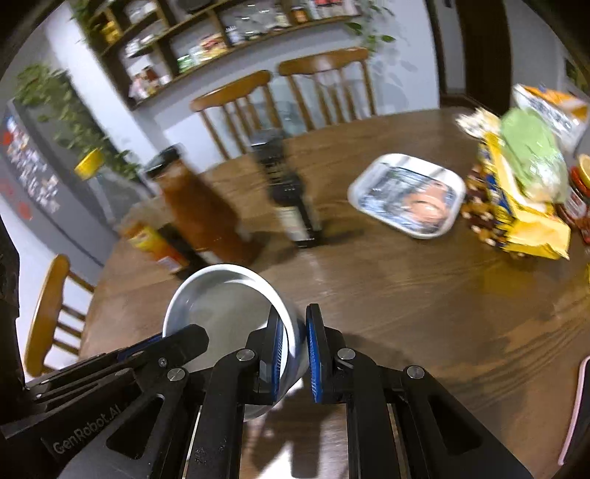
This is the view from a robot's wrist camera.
the spot at (x=452, y=258) camera distance: 227 mm
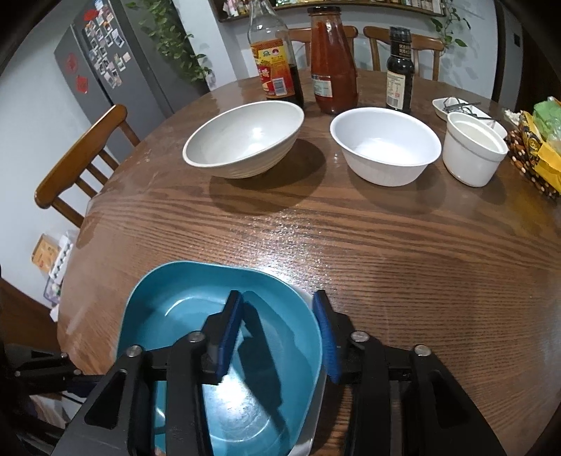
the spot at (x=225, y=92) camera distance: 505 mm
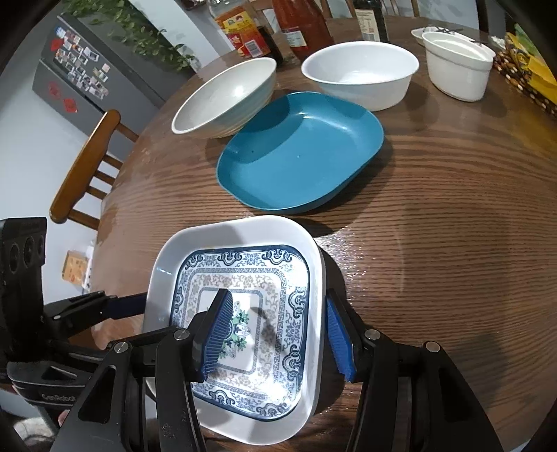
the spot at (x=212, y=319) camera distance: 88 mm
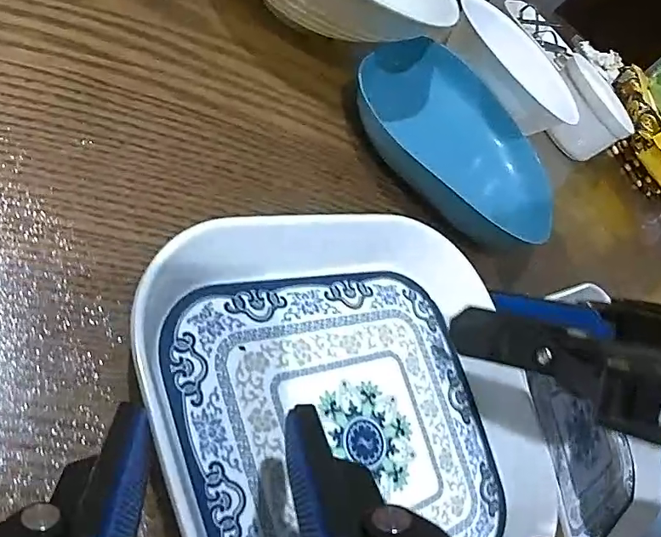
the spot at (x=329, y=385) camera distance: 165 mm
